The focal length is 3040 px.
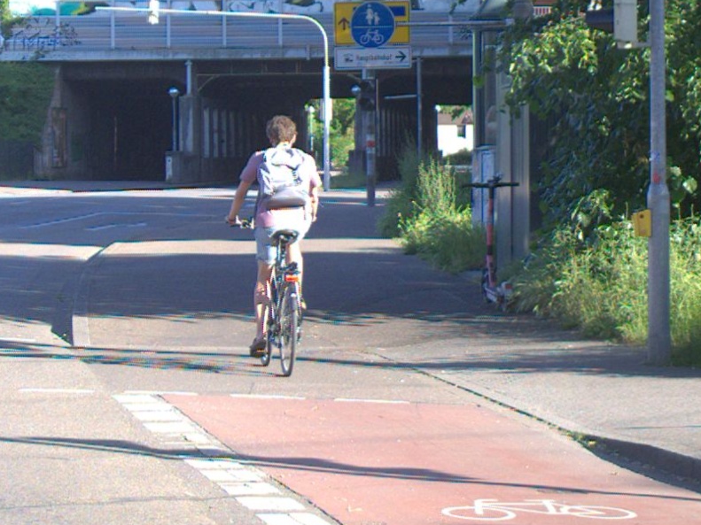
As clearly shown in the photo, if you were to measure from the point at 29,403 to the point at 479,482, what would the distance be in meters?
4.79

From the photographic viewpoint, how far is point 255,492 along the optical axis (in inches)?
552

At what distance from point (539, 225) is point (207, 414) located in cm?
1601

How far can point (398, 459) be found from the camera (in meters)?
16.0

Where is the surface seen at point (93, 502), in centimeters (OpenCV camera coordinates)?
(-112, 104, 1324)

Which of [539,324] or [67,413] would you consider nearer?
[67,413]

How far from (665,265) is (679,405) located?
5712 millimetres

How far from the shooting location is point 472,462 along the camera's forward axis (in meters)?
16.0

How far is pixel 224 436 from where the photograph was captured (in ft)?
55.6

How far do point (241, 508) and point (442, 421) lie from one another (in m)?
5.03

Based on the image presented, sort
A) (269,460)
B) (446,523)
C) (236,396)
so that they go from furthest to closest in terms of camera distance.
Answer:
(236,396) → (269,460) → (446,523)

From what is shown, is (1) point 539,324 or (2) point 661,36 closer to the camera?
(2) point 661,36

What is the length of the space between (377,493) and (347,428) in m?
3.60

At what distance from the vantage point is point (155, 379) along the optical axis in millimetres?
20932

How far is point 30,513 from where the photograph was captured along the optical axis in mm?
12782

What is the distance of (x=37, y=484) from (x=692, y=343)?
925 cm

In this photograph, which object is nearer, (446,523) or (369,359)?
(446,523)

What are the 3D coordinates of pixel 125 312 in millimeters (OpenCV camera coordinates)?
(-2099, 460, 28331)

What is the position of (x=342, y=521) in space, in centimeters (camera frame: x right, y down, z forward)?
(-3, 109, 1288)

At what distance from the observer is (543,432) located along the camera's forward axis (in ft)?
59.1

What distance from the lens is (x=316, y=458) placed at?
629 inches

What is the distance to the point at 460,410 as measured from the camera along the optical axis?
62.7ft

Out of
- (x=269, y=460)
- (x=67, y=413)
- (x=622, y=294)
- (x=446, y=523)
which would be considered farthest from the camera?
(x=622, y=294)
